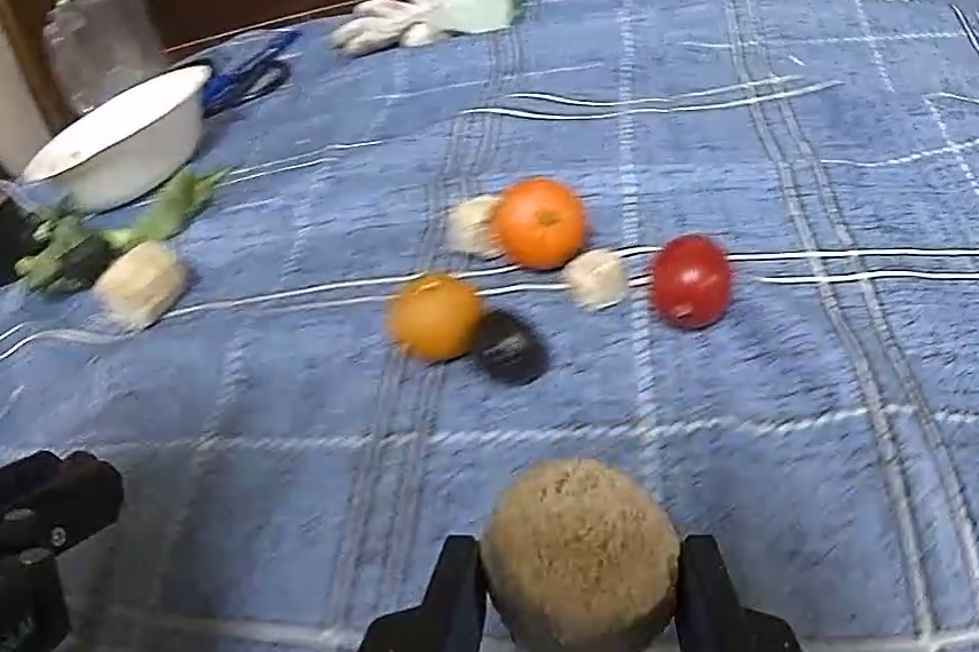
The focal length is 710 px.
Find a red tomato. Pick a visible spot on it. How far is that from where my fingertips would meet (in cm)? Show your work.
Where the fingertips would meet: pixel (579, 576), depth ≈ 12.9 cm
Red tomato: pixel (687, 268), depth ≈ 22.3 cm
Ahead = object depth − fingertip depth = 22.3 − 12.9 = 9.4 cm
Right of the fingertips ≈ 3.5 cm
Down from the fingertips ≈ -7.3 cm
Straight-line distance = √(ahead² + right² + down²) = √(9.4² + 3.5² + (-7.3)²) = 12.4 cm
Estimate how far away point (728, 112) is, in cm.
34.3
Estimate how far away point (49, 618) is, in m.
0.102
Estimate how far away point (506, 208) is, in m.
0.257
